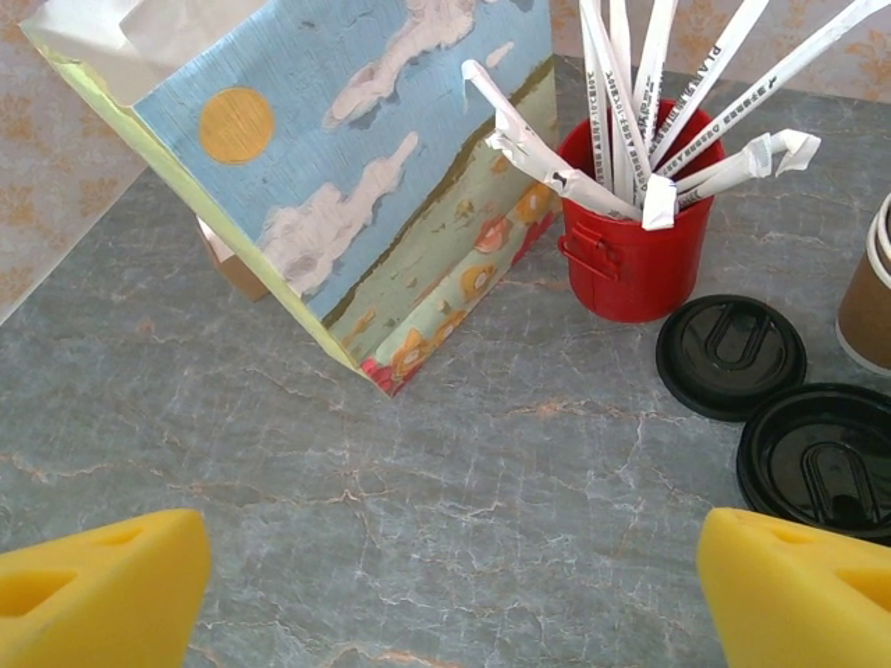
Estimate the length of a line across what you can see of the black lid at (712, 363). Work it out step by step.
True size ≈ 8.4 cm
Edge pixels: (671, 391), (784, 317)
Size in the image = √((784 - 671)² + (391 - 317)²) = 135 px
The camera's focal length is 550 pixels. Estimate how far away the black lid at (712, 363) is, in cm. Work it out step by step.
Depth = focal length × true size / size in the image = 550 × 8.4 / 135 = 34.2 cm
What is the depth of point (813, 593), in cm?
6.5
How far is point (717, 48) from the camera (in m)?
0.294
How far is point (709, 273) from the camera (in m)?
0.393
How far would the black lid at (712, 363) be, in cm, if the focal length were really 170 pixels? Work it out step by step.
Depth = focal length × true size / size in the image = 170 × 8.4 / 135 = 10.6 cm
